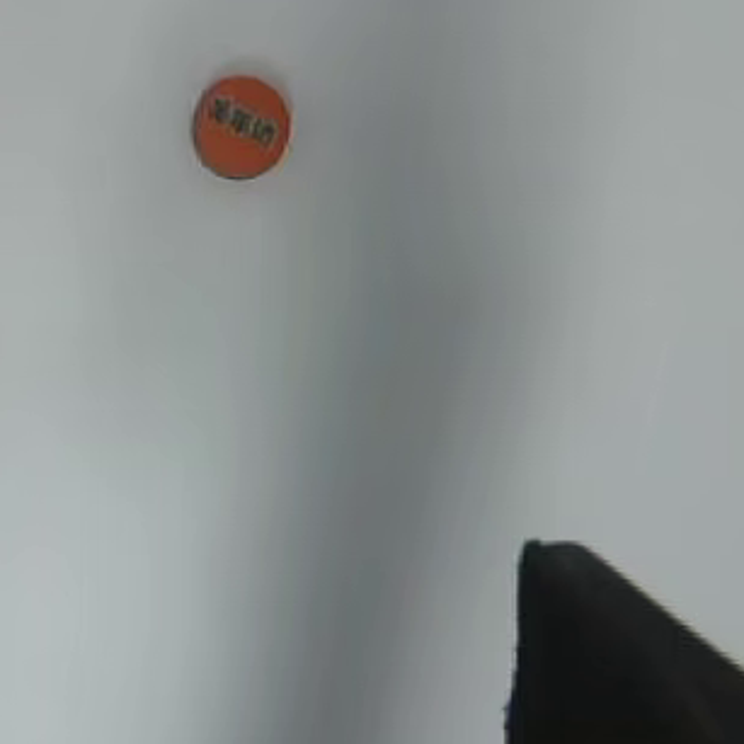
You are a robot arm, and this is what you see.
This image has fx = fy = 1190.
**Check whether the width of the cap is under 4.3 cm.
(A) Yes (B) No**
A

